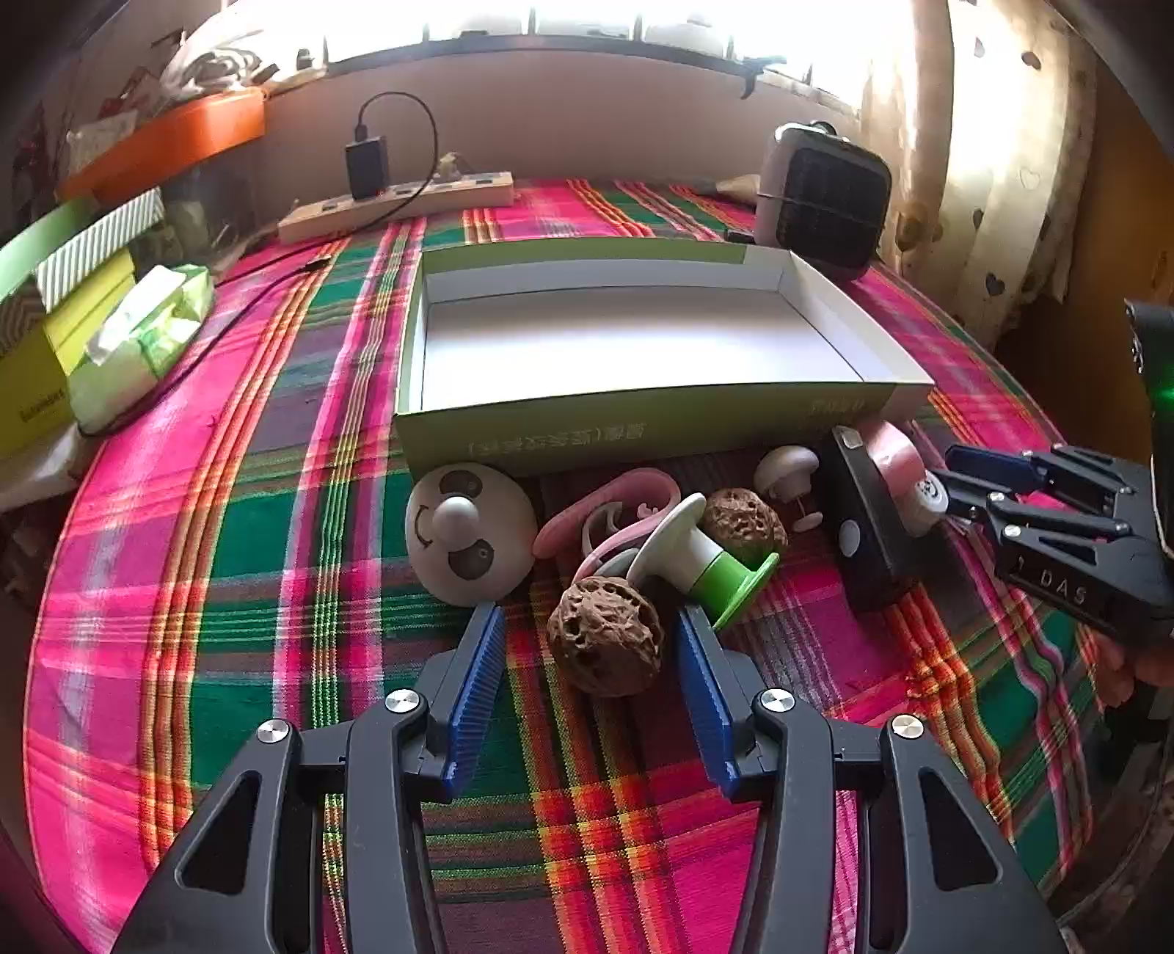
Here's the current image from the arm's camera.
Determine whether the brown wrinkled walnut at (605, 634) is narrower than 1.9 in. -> Yes
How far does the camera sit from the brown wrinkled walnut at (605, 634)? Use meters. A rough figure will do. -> The camera is 0.10 m from the brown wrinkled walnut at (605, 634).
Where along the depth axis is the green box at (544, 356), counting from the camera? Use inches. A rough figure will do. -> Roughly 8 in.
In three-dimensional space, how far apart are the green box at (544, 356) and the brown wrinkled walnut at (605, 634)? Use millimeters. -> About 144 mm apart.
